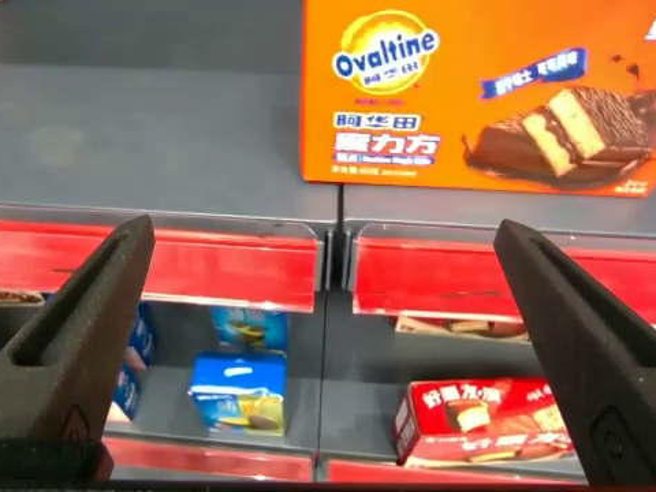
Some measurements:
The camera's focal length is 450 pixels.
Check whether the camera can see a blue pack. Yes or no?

Yes.

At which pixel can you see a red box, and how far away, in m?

column 476, row 417, 0.474 m

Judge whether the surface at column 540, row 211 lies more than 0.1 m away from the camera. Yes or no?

Yes.

